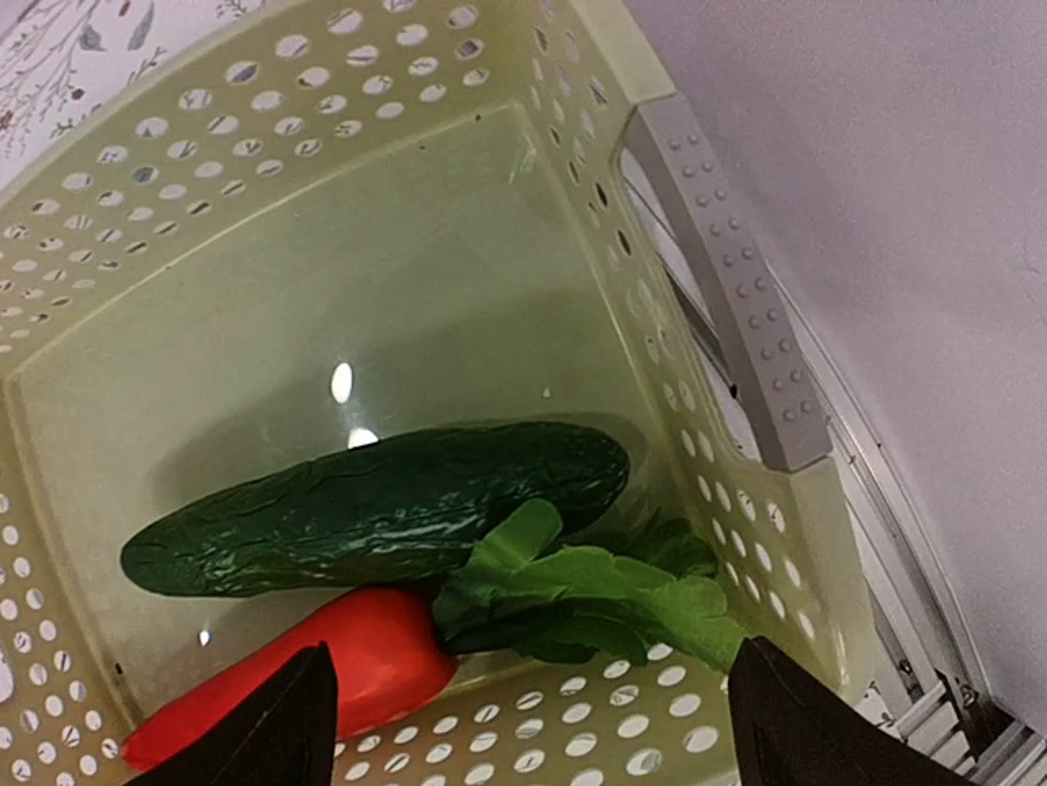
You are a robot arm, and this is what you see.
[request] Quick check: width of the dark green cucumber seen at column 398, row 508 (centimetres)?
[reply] 3.8 cm
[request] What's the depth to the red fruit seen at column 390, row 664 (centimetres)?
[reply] 14.0 cm
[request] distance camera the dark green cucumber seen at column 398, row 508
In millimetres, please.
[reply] 138 mm
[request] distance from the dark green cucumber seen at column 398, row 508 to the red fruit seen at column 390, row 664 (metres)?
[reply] 0.047 m
